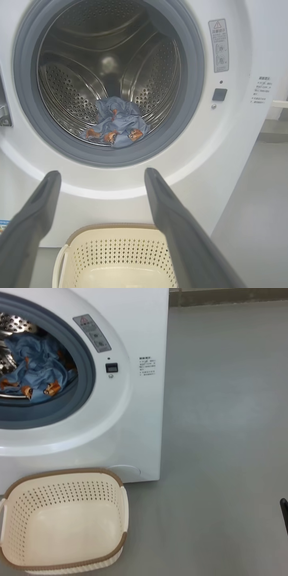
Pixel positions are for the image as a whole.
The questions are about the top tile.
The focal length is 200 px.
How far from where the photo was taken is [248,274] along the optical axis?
1.860 ft

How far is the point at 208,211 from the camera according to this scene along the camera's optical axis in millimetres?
509

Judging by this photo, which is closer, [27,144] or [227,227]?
[27,144]

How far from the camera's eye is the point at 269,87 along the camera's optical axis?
37.6 cm

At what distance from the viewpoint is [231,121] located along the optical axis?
402 millimetres

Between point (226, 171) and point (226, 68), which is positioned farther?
point (226, 171)

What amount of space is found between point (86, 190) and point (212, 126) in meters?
0.303

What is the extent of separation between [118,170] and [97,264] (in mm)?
289

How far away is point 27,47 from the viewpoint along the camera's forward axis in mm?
294

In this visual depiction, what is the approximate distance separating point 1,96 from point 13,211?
27.9 cm

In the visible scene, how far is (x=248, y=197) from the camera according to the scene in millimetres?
884

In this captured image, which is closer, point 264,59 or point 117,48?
point 264,59

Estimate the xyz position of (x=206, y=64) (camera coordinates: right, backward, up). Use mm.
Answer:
(106, -359, 135)

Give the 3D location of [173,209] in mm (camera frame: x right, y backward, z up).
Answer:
(11, -78, -26)

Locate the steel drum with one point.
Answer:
(76, 91)

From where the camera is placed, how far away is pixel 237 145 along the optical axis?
42.4 cm

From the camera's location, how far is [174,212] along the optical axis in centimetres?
7.7

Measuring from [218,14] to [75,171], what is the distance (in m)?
0.383
